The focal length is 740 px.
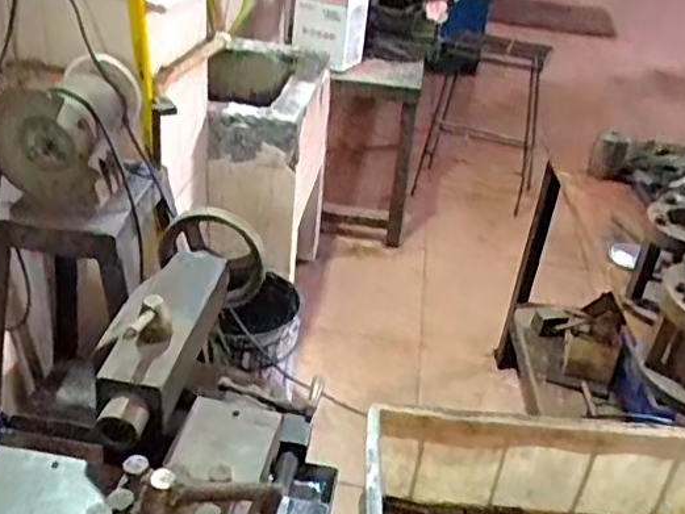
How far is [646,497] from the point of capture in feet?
3.269

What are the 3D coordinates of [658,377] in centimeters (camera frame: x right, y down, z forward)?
(44.5, 17.1, 104.8)

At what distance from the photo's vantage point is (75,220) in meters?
1.116

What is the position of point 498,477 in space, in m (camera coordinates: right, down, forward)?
(0.208, 0.293, 0.980)

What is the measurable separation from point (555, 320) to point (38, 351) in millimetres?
1307

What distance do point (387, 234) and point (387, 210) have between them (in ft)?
0.319

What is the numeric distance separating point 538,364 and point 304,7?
1290 mm

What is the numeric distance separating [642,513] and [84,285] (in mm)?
1125

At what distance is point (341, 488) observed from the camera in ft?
5.857

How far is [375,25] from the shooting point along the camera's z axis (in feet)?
8.329

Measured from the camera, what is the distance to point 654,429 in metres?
0.945

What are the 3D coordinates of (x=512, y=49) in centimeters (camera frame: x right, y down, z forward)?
(57.7, -70.7, 253.3)

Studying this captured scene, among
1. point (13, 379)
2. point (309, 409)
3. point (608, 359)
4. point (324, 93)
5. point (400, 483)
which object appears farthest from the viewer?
point (324, 93)

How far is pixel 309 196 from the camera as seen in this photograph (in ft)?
7.768

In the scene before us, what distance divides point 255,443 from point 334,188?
2.235 m

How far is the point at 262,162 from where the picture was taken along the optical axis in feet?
6.036

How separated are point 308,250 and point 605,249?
134.8 cm

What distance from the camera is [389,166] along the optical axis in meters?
2.862

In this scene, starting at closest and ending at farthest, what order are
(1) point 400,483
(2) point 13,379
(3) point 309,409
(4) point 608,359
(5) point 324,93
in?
(3) point 309,409 → (1) point 400,483 → (2) point 13,379 → (4) point 608,359 → (5) point 324,93

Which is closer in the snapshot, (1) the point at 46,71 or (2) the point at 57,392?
(1) the point at 46,71

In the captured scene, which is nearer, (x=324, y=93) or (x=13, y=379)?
(x=13, y=379)

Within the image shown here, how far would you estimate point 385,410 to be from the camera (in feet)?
3.025

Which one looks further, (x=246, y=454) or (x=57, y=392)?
(x=57, y=392)
